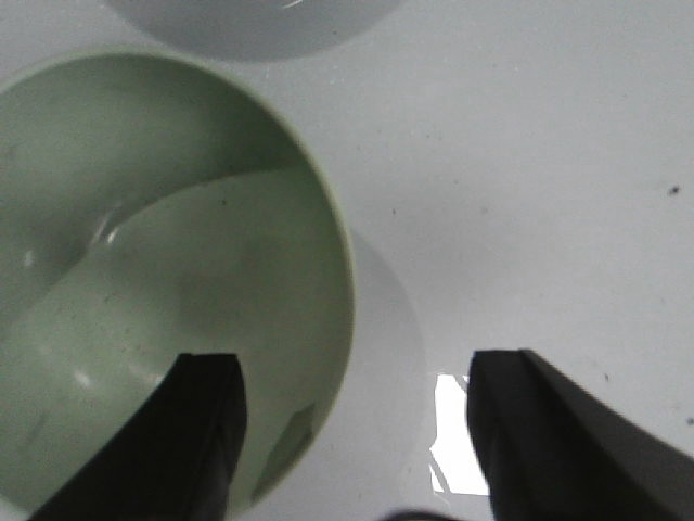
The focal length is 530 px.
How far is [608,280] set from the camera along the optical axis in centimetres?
19.6

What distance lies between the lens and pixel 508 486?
8.7 cm

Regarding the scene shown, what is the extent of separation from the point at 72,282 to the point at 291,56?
0.121 meters

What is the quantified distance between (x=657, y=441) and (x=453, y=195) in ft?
0.429

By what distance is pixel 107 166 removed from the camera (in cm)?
19.4

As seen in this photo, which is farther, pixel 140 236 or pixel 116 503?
pixel 140 236

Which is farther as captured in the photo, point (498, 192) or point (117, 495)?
point (498, 192)

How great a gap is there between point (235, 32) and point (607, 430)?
18.6 centimetres

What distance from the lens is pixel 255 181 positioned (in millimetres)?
205

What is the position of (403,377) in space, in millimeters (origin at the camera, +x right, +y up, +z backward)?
(23, -49, -202)

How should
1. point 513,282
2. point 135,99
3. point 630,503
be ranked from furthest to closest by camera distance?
point 513,282, point 135,99, point 630,503

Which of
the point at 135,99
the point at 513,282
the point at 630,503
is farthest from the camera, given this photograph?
the point at 513,282

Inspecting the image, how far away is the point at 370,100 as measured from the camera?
0.202 metres

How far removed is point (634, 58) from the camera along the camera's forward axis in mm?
196

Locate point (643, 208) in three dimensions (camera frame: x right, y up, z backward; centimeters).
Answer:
(10.9, 1.4, -19.6)

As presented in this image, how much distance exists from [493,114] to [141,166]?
5.18 inches

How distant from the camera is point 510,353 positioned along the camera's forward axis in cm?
10.8

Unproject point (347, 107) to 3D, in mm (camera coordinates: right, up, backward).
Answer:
(2, 53, -203)

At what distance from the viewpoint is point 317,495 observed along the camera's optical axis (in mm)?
204

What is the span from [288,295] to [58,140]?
0.315 ft

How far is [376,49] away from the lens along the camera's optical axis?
20.2 centimetres

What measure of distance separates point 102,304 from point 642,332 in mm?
203

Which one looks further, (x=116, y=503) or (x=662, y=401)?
(x=662, y=401)
